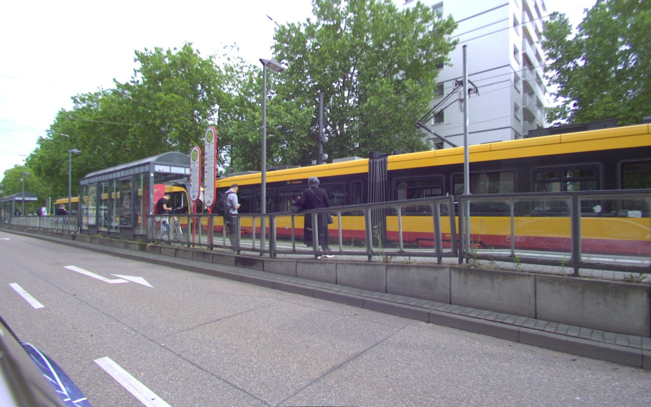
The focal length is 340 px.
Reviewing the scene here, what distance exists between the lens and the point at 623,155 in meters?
7.85

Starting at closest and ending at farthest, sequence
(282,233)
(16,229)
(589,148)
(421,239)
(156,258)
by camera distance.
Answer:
(589,148) < (156,258) < (421,239) < (282,233) < (16,229)

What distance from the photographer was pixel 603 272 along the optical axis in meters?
3.89

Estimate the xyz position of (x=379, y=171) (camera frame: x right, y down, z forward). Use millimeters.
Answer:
(2132, -1107, 12291)

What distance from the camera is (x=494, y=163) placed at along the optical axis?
9.71 m

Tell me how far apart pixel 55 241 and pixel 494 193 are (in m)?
20.5

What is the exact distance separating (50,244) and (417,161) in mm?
18605

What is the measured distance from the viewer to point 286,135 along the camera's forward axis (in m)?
27.0

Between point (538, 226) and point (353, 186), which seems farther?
point (353, 186)

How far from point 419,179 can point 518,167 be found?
2.88 metres

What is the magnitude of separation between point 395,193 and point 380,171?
965 mm

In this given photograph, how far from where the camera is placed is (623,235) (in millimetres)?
7831

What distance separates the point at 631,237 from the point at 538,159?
2628 mm

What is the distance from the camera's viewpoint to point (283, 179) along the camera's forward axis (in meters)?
15.6

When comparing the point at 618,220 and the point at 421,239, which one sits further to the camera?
the point at 421,239

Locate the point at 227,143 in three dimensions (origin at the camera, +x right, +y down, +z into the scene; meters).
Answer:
(-9.98, -6.13, 36.28)

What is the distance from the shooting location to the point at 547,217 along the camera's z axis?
8778 millimetres

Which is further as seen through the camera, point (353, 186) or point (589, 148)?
point (353, 186)

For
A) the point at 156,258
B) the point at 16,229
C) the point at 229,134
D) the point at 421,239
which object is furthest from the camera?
the point at 229,134

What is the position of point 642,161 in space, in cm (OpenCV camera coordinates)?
(731, -89, 767)

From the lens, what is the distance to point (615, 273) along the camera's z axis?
12.6 feet

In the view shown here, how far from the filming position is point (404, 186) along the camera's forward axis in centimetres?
1397

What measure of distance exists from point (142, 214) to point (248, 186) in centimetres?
601
